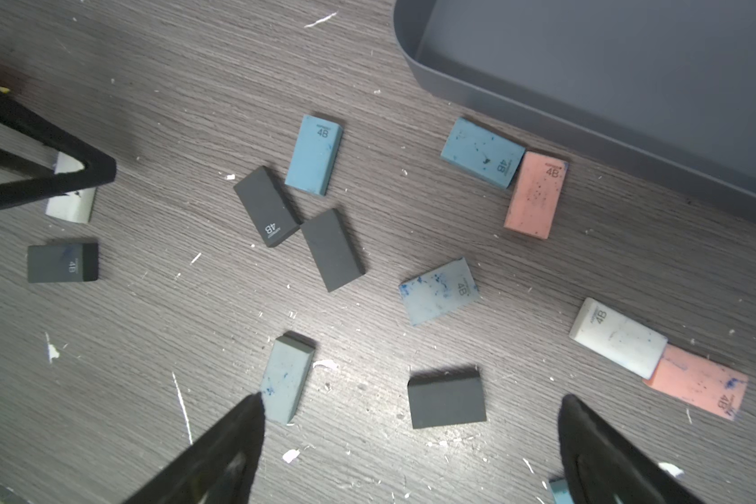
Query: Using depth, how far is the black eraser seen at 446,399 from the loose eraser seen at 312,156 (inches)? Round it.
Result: The Euclidean distance from the black eraser seen at 446,399 to the loose eraser seen at 312,156 measures 6in.
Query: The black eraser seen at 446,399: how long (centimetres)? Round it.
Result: The span of the black eraser seen at 446,399 along its longest direction is 5cm.
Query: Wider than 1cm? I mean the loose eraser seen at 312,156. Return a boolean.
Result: True
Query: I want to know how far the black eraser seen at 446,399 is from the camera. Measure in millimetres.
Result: From where the picture was taken, the black eraser seen at 446,399 is about 179mm away.
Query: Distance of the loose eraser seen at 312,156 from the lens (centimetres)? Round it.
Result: Relative to the camera, the loose eraser seen at 312,156 sits at a depth of 19cm.
